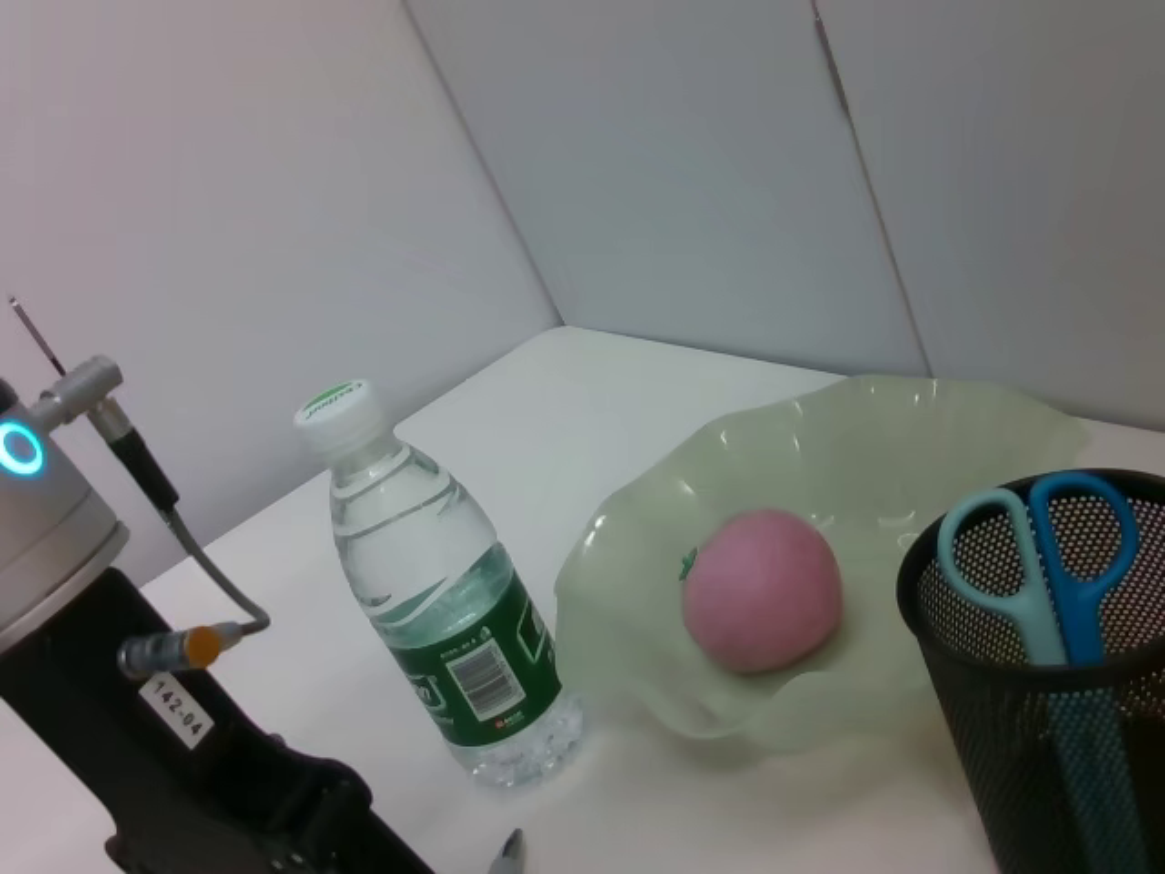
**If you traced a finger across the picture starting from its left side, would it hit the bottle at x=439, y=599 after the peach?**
No

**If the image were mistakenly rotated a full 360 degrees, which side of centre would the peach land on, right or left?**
Right

